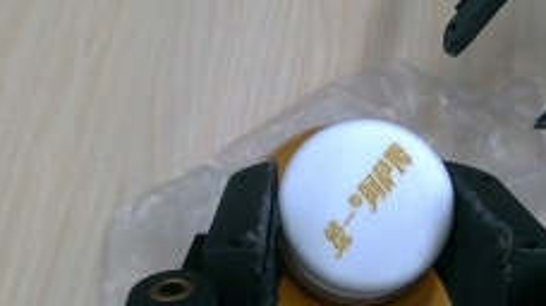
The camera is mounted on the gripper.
- Teleop here, how wide is the white cap at (365,190) so I can set the jaws, in meters? Return JSON.
- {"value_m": 0.030}
- How far does the white cap at (365,190) lie from the point of view of this shot, in meters? Return JSON.
- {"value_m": 0.091}
